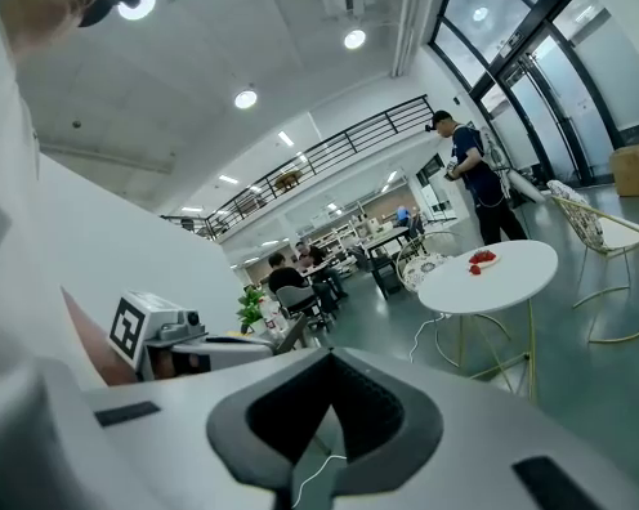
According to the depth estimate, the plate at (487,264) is 1.8 ft from the camera.
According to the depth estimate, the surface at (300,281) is 8.1 ft from the camera.
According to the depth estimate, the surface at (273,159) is 17.6 ft from the camera.
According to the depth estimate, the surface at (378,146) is 14.8 ft from the camera.
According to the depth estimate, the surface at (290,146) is 17.0 ft from the camera.
